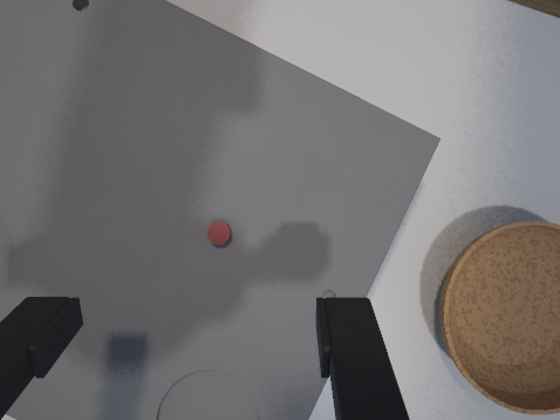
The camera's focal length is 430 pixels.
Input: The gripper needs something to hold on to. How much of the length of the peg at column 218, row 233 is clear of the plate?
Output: approximately 0.6cm
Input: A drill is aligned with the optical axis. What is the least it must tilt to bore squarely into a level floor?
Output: approximately 2 deg
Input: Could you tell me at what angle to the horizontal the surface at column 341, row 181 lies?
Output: approximately 0 deg
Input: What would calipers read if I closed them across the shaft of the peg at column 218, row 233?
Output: approximately 1.0cm
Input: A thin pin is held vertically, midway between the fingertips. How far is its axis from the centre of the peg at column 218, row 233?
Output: approximately 2.1cm
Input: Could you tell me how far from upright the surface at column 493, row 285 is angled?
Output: approximately 90 deg
